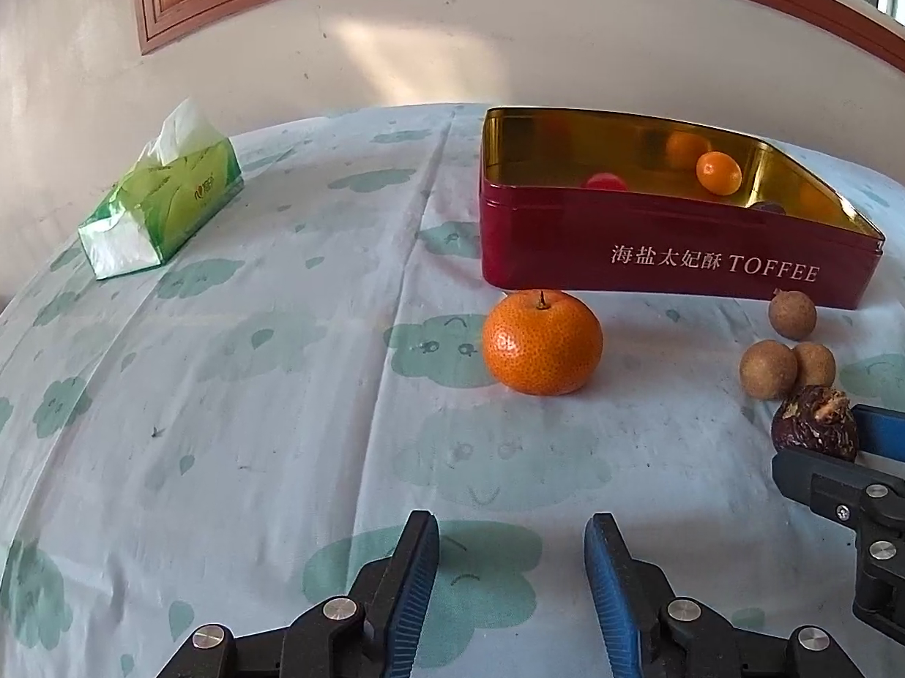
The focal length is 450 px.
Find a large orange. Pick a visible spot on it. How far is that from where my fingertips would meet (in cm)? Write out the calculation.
Where the fingertips would meet: pixel (508, 523), depth ≈ 13.1 cm
Large orange: pixel (541, 338), depth ≈ 14.3 cm
Forward = object depth - fingertip depth = 14.3 - 13.1 = 1.2 cm
Right of the fingertips ≈ 1.1 cm
Down from the fingertips ≈ -5.6 cm
Distance = √(forward² + right² + down²) = √(1.2² + 1.1² + (-5.6)²) = 5.8 cm
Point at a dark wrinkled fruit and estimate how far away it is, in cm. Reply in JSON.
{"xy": [813, 420], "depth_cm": 13.0}
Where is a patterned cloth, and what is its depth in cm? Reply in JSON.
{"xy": [187, 443], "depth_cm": 14.6}
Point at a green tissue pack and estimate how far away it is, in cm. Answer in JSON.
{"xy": [183, 179], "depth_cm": 24.3}
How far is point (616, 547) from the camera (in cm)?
9.9
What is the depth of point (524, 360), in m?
0.146
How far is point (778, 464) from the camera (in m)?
0.135
